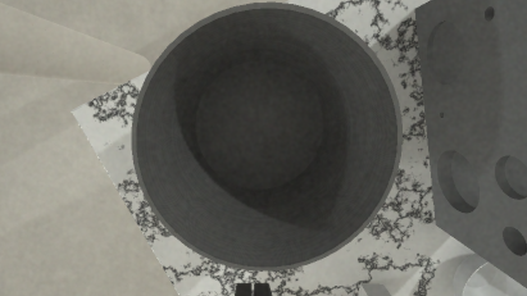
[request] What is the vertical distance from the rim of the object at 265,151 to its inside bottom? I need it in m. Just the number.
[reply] 0.12
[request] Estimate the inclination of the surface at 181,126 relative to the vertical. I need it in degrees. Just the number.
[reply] 7
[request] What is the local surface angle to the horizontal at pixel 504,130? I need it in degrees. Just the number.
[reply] 90
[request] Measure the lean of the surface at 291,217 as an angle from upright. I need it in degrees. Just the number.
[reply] 6
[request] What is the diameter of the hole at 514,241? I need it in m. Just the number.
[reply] 0.02
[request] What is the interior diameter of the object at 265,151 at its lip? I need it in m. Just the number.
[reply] 0.14
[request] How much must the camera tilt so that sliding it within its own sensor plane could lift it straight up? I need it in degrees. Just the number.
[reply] 80
